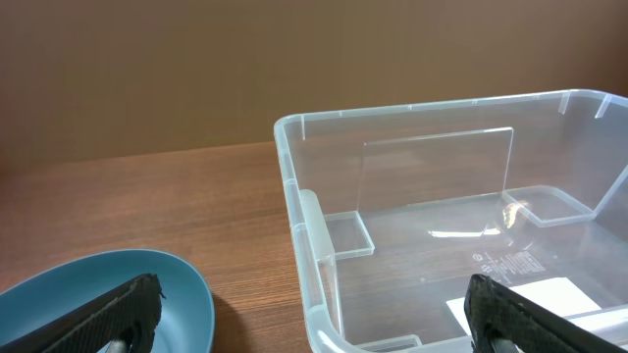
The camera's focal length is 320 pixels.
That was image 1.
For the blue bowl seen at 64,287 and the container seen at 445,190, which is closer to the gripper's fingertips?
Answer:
the blue bowl
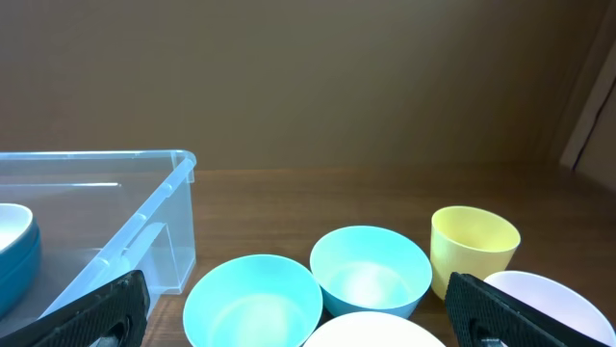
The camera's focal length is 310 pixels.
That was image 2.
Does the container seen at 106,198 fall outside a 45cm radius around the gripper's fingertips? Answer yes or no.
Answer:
no
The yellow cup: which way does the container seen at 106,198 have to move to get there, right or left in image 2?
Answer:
right
